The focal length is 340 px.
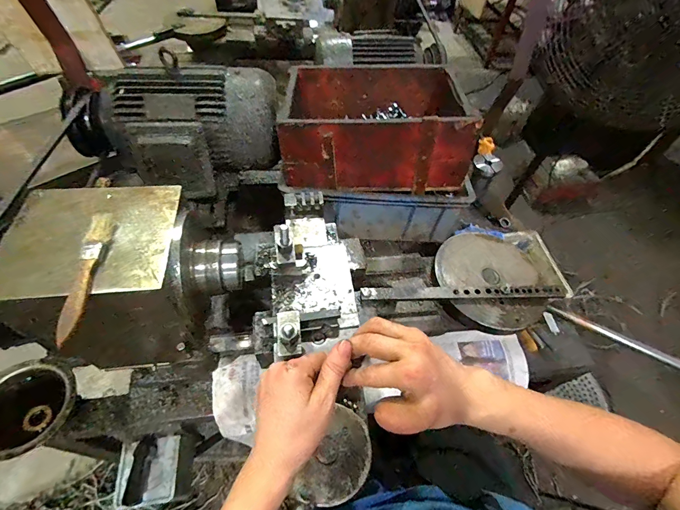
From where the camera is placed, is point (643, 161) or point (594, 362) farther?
point (643, 161)

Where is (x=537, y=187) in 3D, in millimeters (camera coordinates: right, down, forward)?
(1165, -397, 2010)

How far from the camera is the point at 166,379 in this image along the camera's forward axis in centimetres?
57.9

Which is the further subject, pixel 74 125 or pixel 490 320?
pixel 74 125

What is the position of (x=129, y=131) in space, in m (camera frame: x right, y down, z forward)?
(-0.345, -0.202, 0.560)

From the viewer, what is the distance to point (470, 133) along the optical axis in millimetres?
594

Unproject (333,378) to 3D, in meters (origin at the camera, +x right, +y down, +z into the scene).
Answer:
(-0.006, 0.108, 0.299)

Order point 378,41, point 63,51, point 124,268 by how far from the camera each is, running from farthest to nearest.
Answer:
point 378,41
point 63,51
point 124,268

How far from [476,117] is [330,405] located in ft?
1.776

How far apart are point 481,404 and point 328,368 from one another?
0.466 ft

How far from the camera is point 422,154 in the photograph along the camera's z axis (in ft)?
2.079

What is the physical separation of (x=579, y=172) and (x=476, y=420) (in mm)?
2131

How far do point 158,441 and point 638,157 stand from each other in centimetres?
268.6

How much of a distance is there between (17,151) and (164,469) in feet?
6.770

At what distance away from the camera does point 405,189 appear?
0.698 metres

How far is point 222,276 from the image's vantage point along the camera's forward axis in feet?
1.433

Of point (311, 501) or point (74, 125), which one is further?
point (74, 125)

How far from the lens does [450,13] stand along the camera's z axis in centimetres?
121.9

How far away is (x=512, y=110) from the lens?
242.6 cm

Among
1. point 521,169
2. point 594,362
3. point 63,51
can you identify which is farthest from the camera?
point 521,169

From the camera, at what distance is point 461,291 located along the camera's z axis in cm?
55.6

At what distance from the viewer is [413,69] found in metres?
0.727

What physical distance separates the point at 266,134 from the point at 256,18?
0.747 metres
